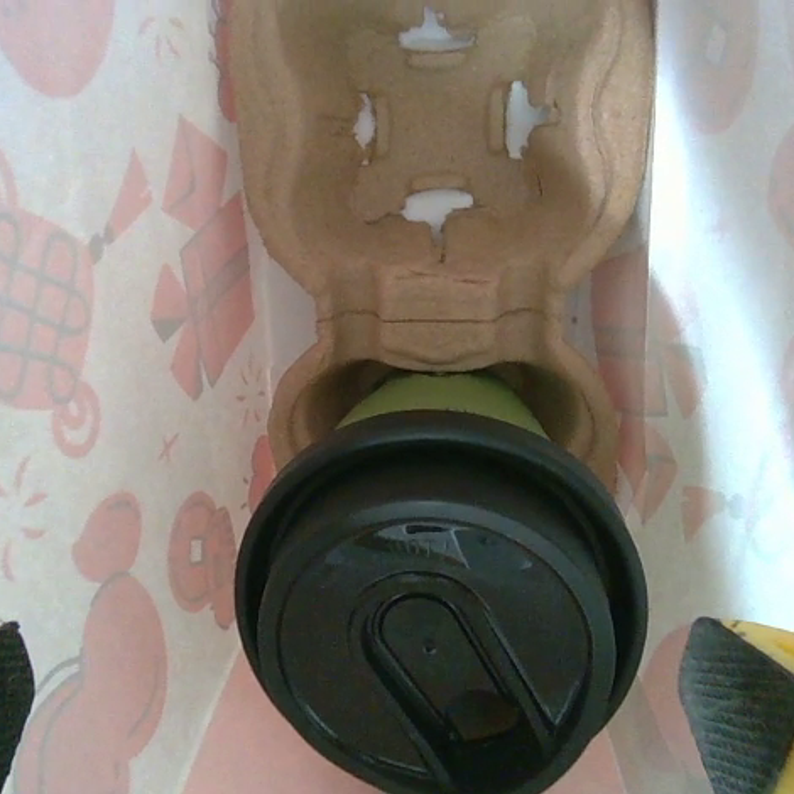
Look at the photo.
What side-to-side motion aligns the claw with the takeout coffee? Best guess: 0.017 meters to the right.
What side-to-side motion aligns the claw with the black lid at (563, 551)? Best guess: 0.038 meters to the right.
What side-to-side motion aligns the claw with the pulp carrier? Best guess: 0.031 meters to the right.
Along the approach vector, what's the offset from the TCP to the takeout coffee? 0.030 meters in the pointing direction.
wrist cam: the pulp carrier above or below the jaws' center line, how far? Go 0.036 meters up.
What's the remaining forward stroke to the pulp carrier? Roughly 0.159 meters.
